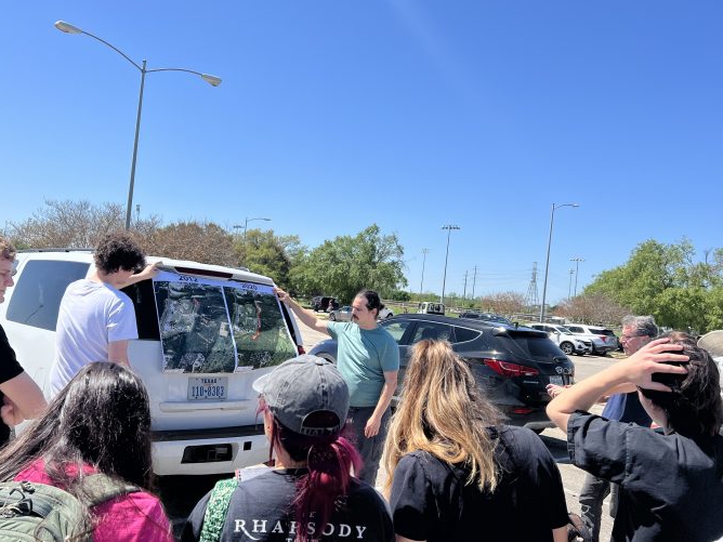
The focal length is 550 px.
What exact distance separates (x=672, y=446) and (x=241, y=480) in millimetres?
1395

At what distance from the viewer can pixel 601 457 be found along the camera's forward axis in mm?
1892

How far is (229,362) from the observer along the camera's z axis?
4.22 meters

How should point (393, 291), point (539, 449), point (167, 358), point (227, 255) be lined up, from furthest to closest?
point (393, 291)
point (227, 255)
point (167, 358)
point (539, 449)

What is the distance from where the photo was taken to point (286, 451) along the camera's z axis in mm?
1556

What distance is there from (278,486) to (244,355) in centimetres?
298

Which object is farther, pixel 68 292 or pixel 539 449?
pixel 68 292

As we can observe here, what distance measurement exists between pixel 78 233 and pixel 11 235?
506cm

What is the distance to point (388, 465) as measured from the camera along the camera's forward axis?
2.03 m

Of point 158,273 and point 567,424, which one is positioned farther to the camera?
point 158,273

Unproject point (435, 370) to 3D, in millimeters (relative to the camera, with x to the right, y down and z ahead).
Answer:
(291, 394, 2175)

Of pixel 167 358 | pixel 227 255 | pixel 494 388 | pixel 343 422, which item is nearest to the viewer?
pixel 343 422

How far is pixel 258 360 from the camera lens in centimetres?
447

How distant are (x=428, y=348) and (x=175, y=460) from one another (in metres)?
2.42

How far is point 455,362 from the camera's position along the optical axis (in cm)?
223

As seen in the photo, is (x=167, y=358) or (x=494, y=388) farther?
(x=494, y=388)

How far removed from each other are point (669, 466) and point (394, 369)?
105 inches

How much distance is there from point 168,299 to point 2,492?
2.96 metres

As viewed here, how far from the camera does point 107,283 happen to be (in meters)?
3.39

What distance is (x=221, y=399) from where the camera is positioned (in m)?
4.16

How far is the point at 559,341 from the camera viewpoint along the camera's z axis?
3598 cm

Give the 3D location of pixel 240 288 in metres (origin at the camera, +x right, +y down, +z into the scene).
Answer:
(-1.02, 0.15, 4.60)

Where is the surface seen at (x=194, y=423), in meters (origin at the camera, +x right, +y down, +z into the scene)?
(-1.25, 1.14, 4.04)
